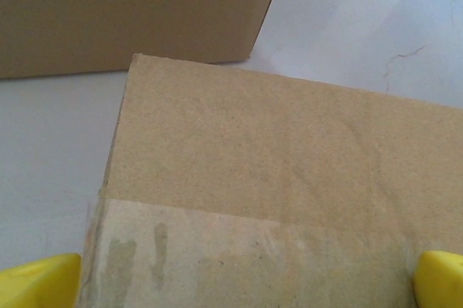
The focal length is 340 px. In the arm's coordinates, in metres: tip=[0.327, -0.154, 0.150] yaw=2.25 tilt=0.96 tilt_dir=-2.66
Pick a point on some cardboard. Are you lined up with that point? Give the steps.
Cardboard: pixel (273, 205)
Where the gripper would land if it went straight down: (249, 269)
Offset right in the image ~ 0.005 m
Offset up in the image ~ 0.016 m
Image right, in the arm's axes = (cos(yaw), sin(yaw)) = (cos(2.25), sin(2.25)) = (-0.628, 0.778)
Image up, in the arm's axes = (-sin(yaw), cos(yaw)) = (-0.778, -0.628)
Move = offset right * image right + offset up * image up = 0.005 * (-0.628, 0.778) + 0.016 * (-0.778, -0.628) = (-0.016, -0.006) m
Target = tip + move = (0.327, -0.154) + (-0.016, -0.006) = (0.311, -0.160) m
Length of the move = sqrt((-0.016)**2 + (-0.006)**2) = 0.017 m
Lined up (within 0.02 m)? 0.017 < 0.02, so yes
